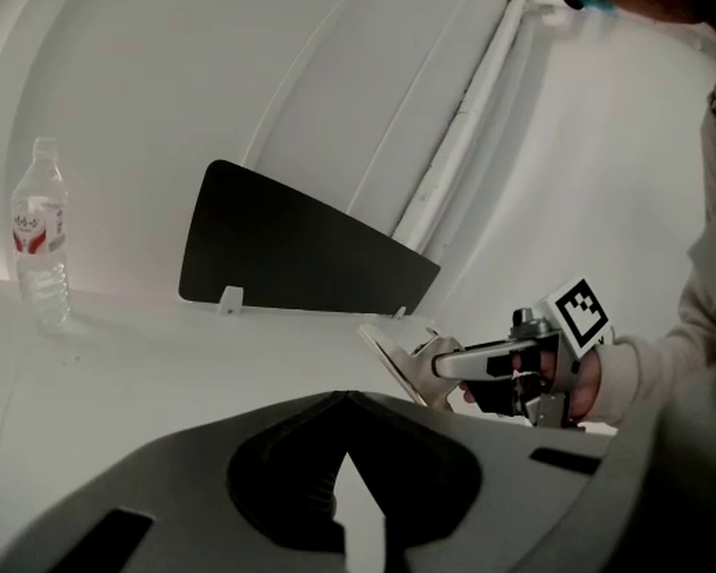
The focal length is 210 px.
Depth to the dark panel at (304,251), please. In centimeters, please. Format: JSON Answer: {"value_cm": 42.9}
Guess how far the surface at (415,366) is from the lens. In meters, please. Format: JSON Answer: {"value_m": 0.210}
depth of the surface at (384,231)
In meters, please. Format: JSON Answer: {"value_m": 0.706}
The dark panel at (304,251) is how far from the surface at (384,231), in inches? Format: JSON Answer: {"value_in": 14.3}
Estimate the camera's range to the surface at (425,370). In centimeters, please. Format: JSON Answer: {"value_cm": 20.9}
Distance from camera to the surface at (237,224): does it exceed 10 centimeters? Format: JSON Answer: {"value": true}
